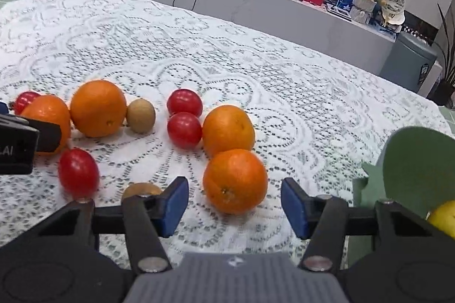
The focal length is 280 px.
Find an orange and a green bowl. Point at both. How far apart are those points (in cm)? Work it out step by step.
Orange: at (235, 178), depth: about 17.2 cm
Green bowl: at (423, 169), depth: about 20.5 cm
Difference in the image plane: about 16.5 cm
Depth difference = 20.5 - 17.2 = 3.3 cm
Total distance = sqrt(difference in the image plane^2 + depth difference^2) = sqrt(16.5^2 + 3.3^2) = 16.8 cm
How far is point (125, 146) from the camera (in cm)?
21.2
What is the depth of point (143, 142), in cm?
22.1
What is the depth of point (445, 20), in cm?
140.0
